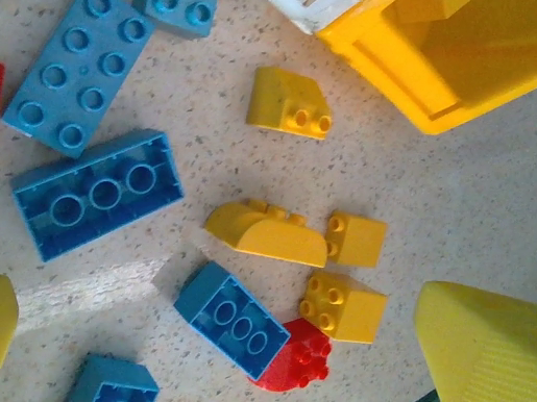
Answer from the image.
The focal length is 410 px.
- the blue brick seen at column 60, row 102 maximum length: 6 centimeters.
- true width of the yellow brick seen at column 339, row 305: 5 centimeters.
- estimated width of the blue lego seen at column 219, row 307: 3 centimeters.
